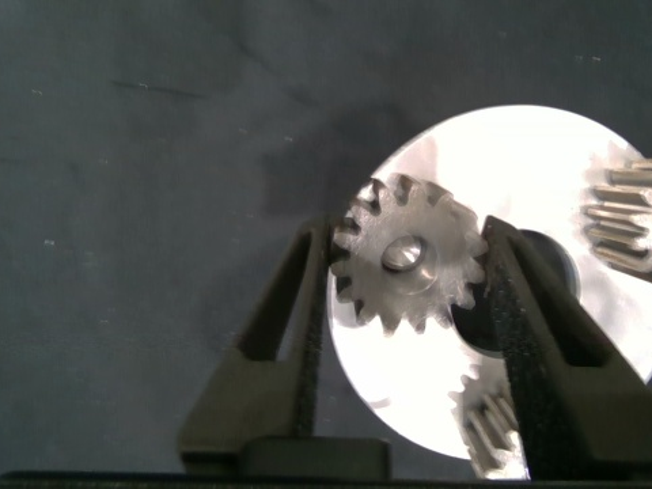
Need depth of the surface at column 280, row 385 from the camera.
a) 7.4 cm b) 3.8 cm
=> a
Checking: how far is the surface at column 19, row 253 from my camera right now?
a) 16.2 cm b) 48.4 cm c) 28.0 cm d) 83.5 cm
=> a
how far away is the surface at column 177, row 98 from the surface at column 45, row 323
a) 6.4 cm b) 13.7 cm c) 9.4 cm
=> c
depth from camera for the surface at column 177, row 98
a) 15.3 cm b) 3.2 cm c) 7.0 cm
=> a
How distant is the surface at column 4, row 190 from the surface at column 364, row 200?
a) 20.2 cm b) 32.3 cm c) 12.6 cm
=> c
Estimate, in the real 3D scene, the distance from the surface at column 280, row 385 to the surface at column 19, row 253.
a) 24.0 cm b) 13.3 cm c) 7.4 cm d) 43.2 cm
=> b
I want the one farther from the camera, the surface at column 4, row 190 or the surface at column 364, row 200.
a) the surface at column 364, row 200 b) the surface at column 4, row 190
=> b
